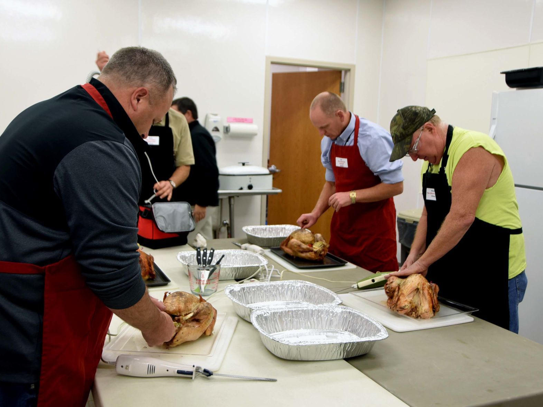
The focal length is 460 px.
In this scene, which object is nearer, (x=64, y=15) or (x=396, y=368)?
(x=396, y=368)

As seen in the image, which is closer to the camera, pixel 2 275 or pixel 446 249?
pixel 2 275

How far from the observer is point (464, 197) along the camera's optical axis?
6.10ft

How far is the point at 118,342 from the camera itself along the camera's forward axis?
1.46 m

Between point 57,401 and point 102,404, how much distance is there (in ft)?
0.45

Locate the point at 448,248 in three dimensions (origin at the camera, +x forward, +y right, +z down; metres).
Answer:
(1.93, 0.75, 0.19)

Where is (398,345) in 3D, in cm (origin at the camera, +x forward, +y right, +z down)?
(151, 42, 47)

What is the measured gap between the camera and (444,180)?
204cm

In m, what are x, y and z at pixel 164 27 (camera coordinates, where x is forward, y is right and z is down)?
(4.70, -1.08, -1.78)

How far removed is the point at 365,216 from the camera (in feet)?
9.46

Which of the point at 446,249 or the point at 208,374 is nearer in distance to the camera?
the point at 208,374

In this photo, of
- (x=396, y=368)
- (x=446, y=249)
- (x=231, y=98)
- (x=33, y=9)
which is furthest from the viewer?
(x=231, y=98)

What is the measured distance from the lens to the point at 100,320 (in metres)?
1.31

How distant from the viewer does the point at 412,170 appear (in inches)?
205

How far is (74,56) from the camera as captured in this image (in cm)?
442

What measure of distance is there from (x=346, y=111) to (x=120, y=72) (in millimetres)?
1918

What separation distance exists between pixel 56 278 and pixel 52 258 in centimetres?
5

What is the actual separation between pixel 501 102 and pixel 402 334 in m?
2.47

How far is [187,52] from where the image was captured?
15.8 ft

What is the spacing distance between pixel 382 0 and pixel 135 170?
532cm

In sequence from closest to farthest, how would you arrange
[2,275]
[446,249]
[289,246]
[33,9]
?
1. [2,275]
2. [446,249]
3. [289,246]
4. [33,9]

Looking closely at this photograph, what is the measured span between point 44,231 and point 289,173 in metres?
5.11

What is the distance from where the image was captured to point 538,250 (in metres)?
3.16
